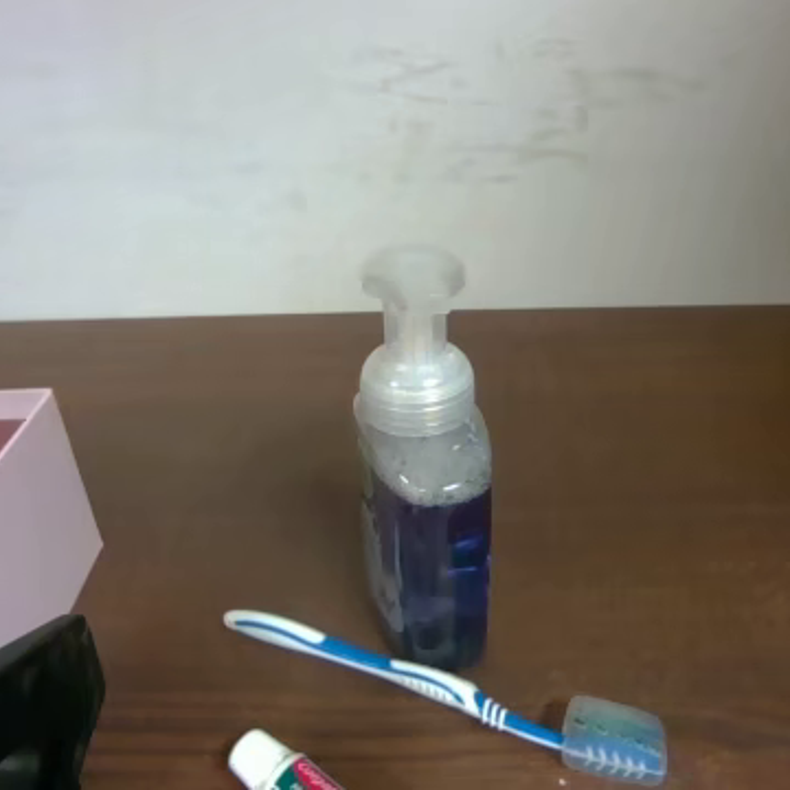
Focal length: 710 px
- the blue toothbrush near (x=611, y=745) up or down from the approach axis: down
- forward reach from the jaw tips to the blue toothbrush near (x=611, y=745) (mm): 104
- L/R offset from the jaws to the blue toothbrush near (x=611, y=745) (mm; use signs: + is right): 59
